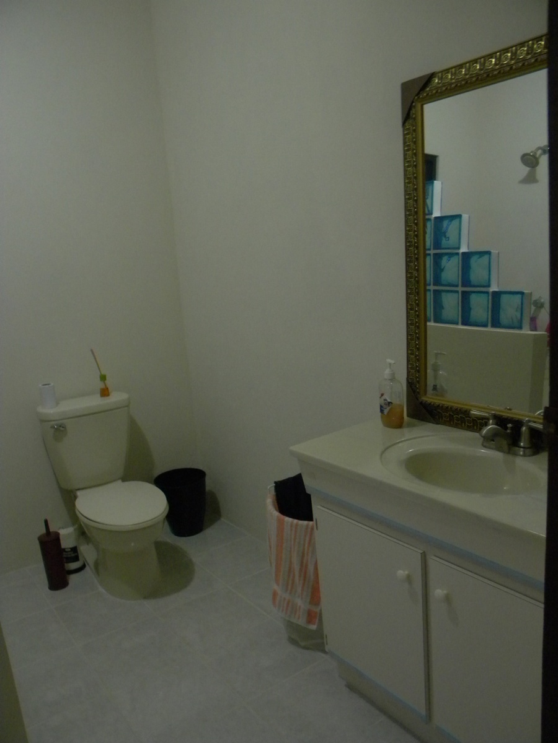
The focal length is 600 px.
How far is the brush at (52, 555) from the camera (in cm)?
275.9
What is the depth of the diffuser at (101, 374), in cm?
304.6
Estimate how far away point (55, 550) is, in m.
2.71
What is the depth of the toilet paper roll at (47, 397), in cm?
287.7
